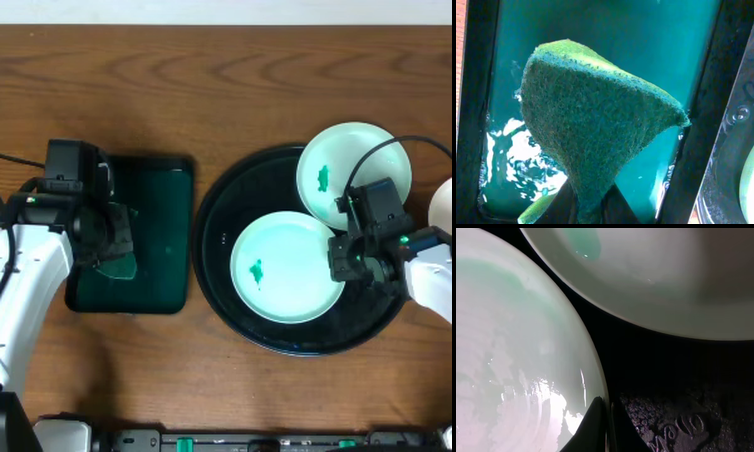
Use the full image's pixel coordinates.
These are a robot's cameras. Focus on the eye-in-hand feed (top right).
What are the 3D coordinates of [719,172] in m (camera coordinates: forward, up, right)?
(0.220, -0.064, 0.120)

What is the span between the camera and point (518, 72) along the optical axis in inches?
6.20

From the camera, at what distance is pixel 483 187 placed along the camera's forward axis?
17.0 cm

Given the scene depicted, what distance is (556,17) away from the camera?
0.510 feet

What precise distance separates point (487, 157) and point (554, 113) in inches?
5.14

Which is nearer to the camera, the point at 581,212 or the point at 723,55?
the point at 581,212

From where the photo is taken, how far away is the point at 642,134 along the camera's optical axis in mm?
75

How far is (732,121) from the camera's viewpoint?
0.688 feet

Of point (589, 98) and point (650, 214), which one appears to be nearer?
point (589, 98)

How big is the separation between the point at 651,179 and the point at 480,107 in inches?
6.45

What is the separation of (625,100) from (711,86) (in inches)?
5.41

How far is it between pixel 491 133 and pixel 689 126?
0.575 feet

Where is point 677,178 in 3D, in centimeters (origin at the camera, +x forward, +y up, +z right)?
(19.2, -6.2, 6.7)

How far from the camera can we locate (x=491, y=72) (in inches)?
5.98

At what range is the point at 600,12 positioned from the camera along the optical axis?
0.530 feet

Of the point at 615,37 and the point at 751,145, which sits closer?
the point at 615,37

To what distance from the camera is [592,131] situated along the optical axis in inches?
2.76
